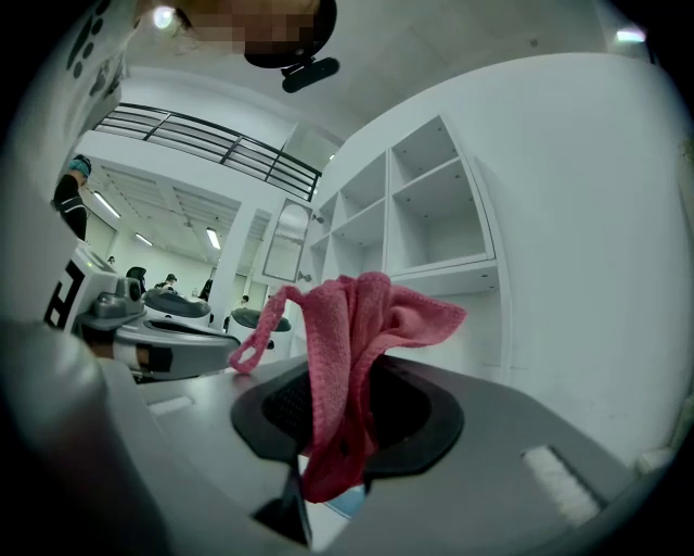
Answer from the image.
Input: How much distance separates the camera from the cloth located at column 345, row 345?
Output: It's about 8 centimetres away.
Input: Give the range difference of the spot at pixel column 329, row 141 relative to the spot at pixel column 431, row 156.
Output: Roughly 266 centimetres farther from the camera.
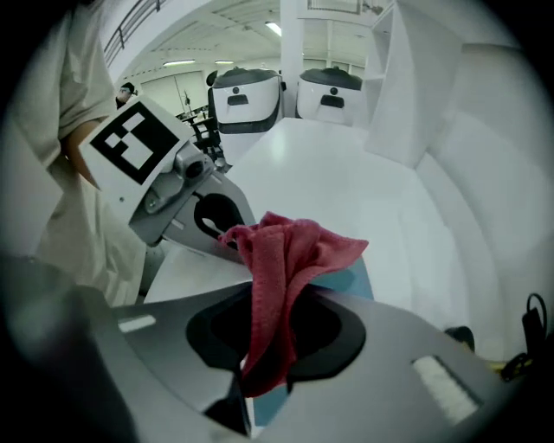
Input: How much distance separates the camera from the spot at pixel column 283, row 272?
Output: It's about 9 centimetres away.
Input: Give the range difference of the spot at pixel column 226, row 191 relative to the spot at pixel column 163, row 170.
Output: Roughly 6 centimetres farther from the camera.
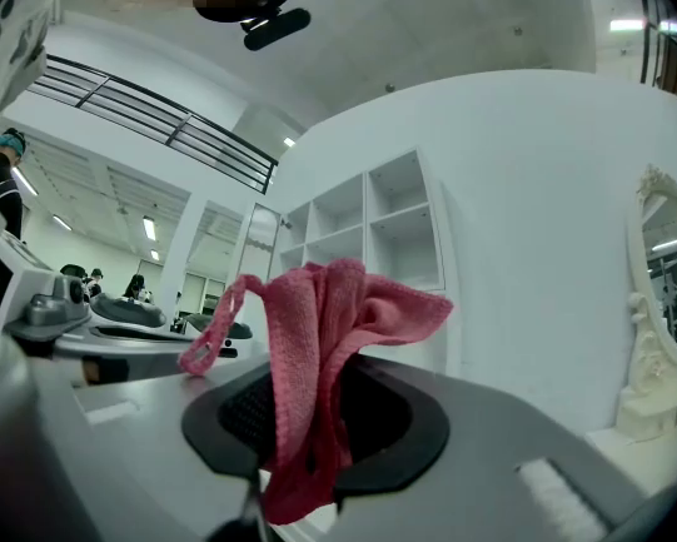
Input: How much distance separates the camera from the pink cloth located at column 313, row 359?
Output: It's about 8 centimetres away.
Input: Give the range difference of the spot at pixel column 444, row 233 relative to the spot at pixel column 329, row 324.
Output: Roughly 53 centimetres farther from the camera.
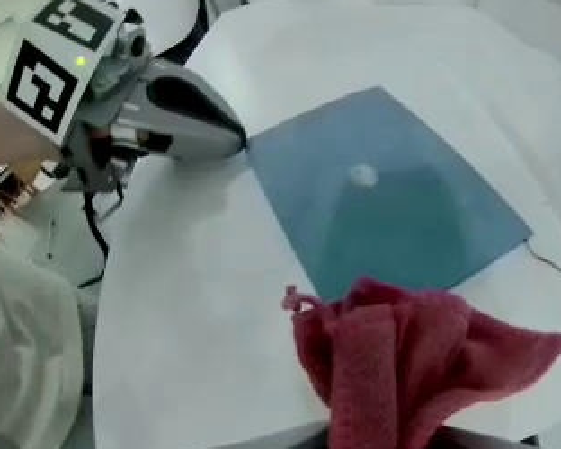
Input: How much distance separates the camera from the red cloth located at column 398, row 358?
Output: It's about 8 centimetres away.
Input: Give the range difference of the spot at pixel column 281, row 74 relative to the spot at pixel column 437, row 275.
Output: Roughly 22 centimetres farther from the camera.
